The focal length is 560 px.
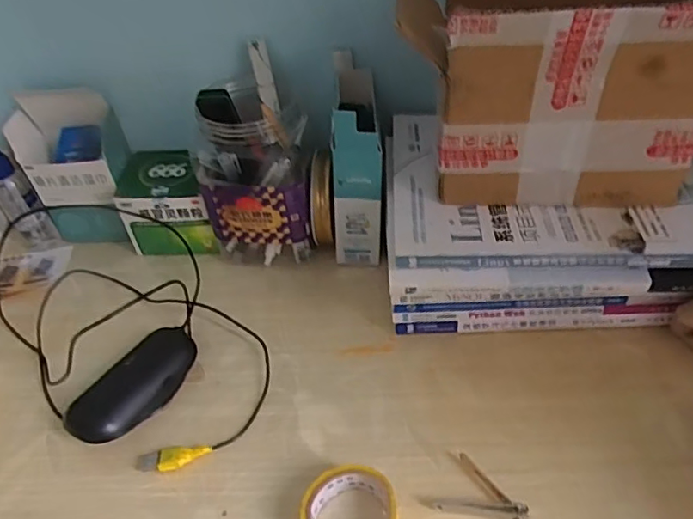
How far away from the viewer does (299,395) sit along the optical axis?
17.18 inches

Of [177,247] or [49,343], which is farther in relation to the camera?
[177,247]

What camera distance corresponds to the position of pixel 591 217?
0.412m

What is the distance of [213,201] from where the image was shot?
19.32 inches

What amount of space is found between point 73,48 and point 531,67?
0.669 meters

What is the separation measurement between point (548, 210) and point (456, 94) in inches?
4.74

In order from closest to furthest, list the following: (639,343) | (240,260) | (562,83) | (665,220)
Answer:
(562,83) < (665,220) < (639,343) < (240,260)

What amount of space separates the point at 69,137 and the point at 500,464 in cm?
47.0

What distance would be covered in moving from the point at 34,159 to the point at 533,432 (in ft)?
1.638

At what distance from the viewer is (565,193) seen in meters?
0.415

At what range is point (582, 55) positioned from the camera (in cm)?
33.4

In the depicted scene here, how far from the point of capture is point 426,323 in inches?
18.16

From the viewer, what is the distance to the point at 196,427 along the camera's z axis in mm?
423

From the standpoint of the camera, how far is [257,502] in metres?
0.381

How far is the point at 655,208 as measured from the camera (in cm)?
41.7

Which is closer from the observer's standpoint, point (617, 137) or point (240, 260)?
point (617, 137)

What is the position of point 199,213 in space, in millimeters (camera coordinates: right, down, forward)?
(-135, -42, 517)

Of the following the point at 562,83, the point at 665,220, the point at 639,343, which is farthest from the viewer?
the point at 639,343

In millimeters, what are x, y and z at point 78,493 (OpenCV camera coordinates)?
(-187, 163, 391)

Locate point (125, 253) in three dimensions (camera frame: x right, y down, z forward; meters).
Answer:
(-0.222, -0.006, 0.565)

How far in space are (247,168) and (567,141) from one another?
0.871 ft

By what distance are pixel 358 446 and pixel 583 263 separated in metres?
0.205

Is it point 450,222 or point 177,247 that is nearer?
point 450,222
